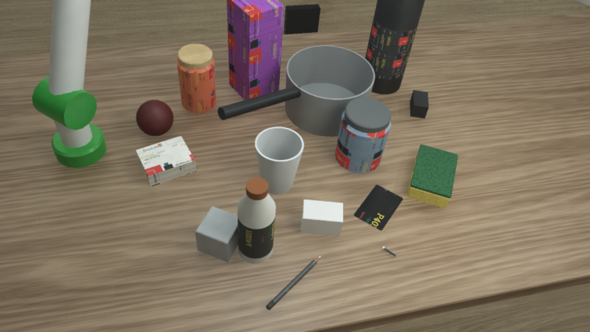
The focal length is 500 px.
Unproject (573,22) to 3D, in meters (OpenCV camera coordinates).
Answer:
(0.746, -0.386, 1.334)

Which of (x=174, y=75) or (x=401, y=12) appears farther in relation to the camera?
(x=174, y=75)

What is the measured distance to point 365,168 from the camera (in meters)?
0.891

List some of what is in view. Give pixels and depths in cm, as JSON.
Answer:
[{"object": "pot", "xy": [318, 80], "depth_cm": 106.6}, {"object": "cup", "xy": [278, 149], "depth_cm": 86.2}, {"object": "pen", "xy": [292, 284], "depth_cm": 73.7}, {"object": "jar", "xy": [197, 78], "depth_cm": 91.4}]

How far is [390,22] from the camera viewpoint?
3.099ft

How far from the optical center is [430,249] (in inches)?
31.70

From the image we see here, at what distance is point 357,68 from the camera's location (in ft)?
3.323

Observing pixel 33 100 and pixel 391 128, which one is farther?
pixel 391 128

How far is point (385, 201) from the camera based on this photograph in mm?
865

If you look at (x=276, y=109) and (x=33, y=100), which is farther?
(x=276, y=109)

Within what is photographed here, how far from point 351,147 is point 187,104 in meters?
0.334

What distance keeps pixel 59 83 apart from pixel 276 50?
38.9 cm

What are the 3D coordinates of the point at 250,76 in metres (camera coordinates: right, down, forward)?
(-0.086, -0.173, 0.959)

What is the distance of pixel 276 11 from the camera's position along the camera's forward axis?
0.894 metres

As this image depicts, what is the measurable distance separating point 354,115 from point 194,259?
35.0 centimetres

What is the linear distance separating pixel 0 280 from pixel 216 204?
0.331m

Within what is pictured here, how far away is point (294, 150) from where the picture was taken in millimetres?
845

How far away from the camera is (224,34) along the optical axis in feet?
9.317
